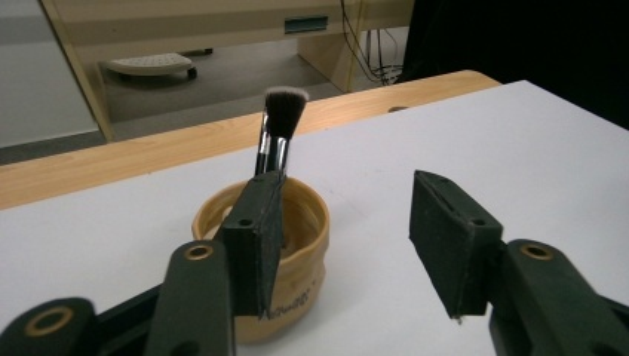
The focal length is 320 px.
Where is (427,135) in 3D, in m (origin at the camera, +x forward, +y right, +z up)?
(0.399, 0.140, 0.052)

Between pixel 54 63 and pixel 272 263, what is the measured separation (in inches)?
52.42

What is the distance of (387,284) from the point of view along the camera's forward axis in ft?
0.80

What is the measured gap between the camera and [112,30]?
108.8 centimetres

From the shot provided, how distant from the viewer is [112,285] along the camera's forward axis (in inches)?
8.91

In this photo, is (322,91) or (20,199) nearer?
(20,199)

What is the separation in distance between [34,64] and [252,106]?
2.668ft

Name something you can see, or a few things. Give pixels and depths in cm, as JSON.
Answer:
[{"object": "makeup brush", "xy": [279, 134], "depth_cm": 20.1}]

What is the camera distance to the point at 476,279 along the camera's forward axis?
2.93 inches

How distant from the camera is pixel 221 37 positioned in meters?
1.29

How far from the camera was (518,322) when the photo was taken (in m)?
0.06

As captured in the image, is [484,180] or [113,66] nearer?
[484,180]

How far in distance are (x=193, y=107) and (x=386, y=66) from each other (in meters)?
1.14

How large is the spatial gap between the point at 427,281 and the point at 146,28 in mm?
1273

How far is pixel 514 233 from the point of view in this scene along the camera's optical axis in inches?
11.44

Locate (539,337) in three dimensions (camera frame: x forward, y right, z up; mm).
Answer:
(53, 37, -26)

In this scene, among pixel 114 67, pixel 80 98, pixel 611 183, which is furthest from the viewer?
pixel 114 67

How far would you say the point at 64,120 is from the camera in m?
1.16
